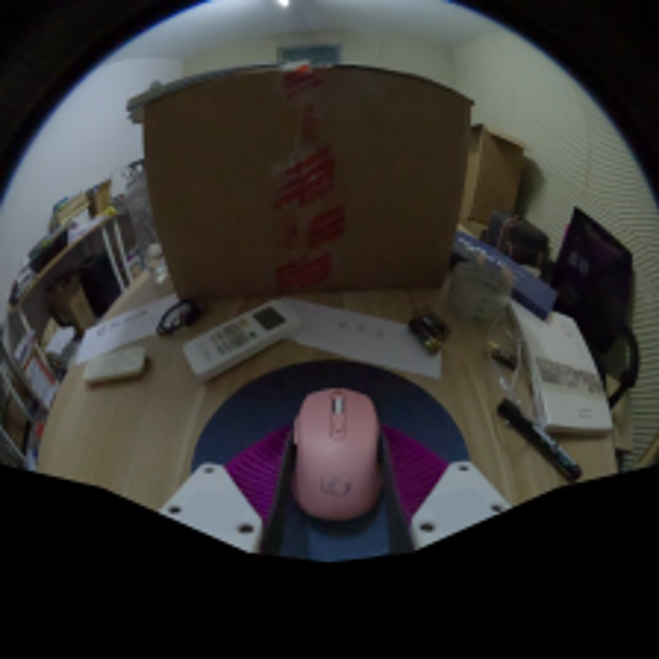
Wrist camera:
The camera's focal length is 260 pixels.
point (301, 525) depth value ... 140 millimeters.
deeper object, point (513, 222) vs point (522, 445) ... Point (513, 222).
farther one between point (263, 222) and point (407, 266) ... Point (407, 266).
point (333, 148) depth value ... 231 millimeters.
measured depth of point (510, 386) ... 233 millimeters.
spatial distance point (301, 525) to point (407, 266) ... 335 millimeters.
